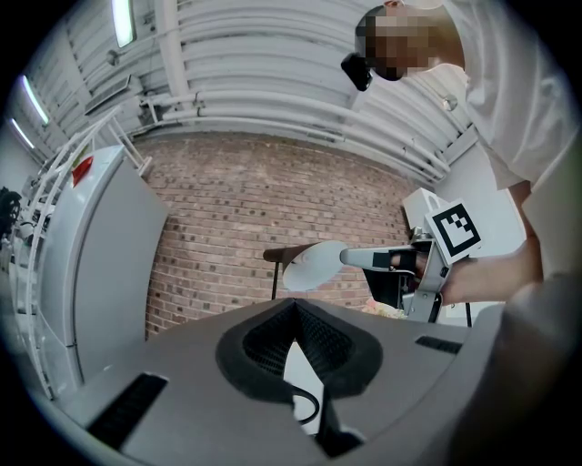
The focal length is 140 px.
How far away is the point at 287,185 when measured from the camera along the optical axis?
1095mm

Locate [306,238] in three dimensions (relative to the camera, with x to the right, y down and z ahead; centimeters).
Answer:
(10.1, 6.7, 95.2)

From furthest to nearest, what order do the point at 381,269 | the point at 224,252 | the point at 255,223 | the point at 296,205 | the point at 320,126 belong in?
the point at 320,126
the point at 296,205
the point at 255,223
the point at 224,252
the point at 381,269

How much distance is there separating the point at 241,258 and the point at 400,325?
2.840ft

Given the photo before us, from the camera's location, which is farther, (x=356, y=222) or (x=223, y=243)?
(x=356, y=222)

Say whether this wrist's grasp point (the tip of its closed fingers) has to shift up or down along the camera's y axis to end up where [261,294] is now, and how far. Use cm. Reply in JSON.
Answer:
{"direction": "down", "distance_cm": 34.0}

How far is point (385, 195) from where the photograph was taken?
4.283ft

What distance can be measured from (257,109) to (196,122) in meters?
0.86

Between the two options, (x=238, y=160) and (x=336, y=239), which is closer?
(x=336, y=239)

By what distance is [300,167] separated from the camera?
1.20 m

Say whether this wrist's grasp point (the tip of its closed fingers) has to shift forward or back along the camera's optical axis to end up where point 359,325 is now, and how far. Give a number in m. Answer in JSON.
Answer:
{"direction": "back", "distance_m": 0.047}

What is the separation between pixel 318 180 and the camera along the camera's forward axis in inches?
46.36

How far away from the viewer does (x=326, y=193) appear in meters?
1.14

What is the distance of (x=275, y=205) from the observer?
1.00m

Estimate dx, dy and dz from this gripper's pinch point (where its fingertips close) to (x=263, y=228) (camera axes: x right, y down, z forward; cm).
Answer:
(-20.1, -5.7, 81.0)

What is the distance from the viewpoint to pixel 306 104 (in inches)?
38.07

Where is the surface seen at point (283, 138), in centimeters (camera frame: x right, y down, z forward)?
(-9.1, -98.6, 132.8)

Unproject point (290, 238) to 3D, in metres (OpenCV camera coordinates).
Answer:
(-0.007, 0.065, 0.931)

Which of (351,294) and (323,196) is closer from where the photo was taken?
(351,294)

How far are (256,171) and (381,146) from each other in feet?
4.82

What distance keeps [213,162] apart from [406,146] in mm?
2192

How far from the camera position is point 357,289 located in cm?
88.0

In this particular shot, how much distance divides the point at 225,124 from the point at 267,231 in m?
1.35

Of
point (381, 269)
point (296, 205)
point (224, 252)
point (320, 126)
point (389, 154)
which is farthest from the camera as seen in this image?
point (389, 154)

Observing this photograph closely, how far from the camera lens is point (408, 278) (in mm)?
164

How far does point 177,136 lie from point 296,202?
5.294 feet

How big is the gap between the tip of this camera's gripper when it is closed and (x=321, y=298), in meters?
0.83
